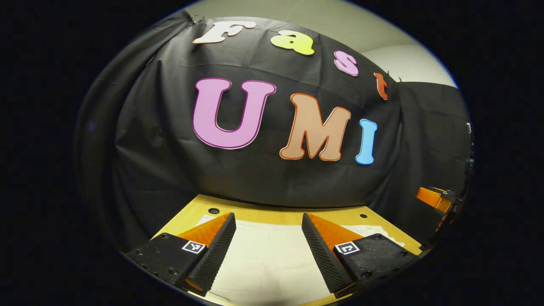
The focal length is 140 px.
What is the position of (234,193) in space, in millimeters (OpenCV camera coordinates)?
(-153, 176, 526)

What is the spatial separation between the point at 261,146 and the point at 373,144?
598 millimetres

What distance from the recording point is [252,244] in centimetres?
31.3

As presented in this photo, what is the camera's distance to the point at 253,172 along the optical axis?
0.507 metres

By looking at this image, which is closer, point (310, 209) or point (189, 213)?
point (189, 213)

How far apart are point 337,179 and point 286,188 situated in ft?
0.801

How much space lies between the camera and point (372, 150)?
58.8 centimetres

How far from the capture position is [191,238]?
73 millimetres

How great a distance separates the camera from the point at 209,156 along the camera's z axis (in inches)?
18.71

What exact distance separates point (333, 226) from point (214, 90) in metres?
0.543

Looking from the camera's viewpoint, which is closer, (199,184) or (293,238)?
(293,238)

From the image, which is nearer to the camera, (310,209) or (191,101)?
(191,101)

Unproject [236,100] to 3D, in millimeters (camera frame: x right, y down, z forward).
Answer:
(-129, -225, 441)

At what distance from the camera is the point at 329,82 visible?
490 millimetres

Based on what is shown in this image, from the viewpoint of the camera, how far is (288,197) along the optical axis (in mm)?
545

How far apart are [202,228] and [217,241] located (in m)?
0.026

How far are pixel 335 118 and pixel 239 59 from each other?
0.483 m

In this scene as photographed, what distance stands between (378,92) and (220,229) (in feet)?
3.233

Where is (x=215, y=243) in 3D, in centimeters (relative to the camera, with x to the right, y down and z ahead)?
(-4.2, 7.3, 7.4)

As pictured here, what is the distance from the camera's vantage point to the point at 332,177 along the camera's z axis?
1.819 ft

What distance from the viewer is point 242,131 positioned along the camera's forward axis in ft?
1.523
